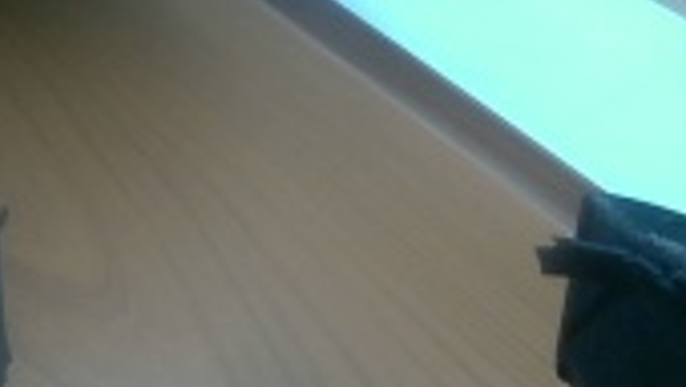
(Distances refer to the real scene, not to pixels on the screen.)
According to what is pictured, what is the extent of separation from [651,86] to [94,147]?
9.44 inches

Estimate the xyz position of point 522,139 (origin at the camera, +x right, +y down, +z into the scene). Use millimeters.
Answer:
(52, -16, 272)

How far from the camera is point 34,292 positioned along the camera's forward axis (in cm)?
17.4

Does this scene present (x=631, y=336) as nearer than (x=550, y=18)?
Yes

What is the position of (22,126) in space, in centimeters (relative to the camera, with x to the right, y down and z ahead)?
(-8.0, -1.7, 21.1)

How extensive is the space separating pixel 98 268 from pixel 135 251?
0.034 ft

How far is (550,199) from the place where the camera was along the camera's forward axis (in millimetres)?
264

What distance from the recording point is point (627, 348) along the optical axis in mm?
93

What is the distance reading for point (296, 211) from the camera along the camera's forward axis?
0.735 feet

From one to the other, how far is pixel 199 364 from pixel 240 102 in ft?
0.32

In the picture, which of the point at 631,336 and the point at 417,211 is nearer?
the point at 631,336

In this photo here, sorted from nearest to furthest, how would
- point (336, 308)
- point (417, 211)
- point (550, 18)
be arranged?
point (336, 308)
point (417, 211)
point (550, 18)

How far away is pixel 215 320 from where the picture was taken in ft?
0.61

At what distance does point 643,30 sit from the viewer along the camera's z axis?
41.3 centimetres

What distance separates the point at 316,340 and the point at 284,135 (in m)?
0.07

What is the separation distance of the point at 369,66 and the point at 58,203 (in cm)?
12.5

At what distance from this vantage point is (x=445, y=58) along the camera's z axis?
329 millimetres

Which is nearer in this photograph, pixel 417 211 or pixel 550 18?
pixel 417 211

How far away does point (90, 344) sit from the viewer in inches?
6.66

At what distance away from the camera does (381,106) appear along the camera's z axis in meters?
0.28

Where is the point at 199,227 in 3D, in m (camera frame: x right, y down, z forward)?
(-0.034, 0.008, 0.207)

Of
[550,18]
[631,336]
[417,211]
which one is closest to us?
[631,336]

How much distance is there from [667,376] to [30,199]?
0.15 m
